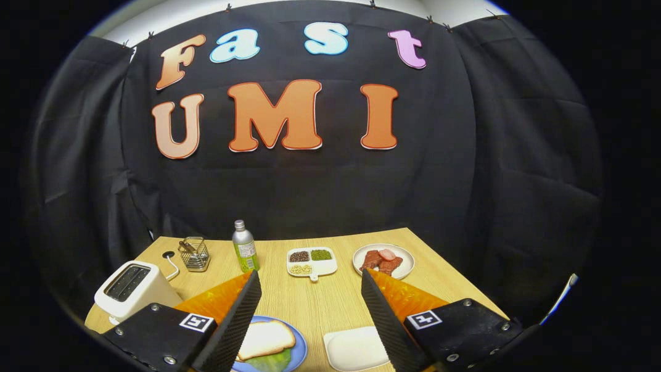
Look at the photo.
1. Find a wooden table. Give the pixel, then the depth in inches.
(312, 306), 16.7 inches
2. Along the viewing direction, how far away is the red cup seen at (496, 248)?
The camera can't see the red cup from here.
3. At which pixel can you see a round plate, and how far away, in inches?
(383, 261), 23.2 inches
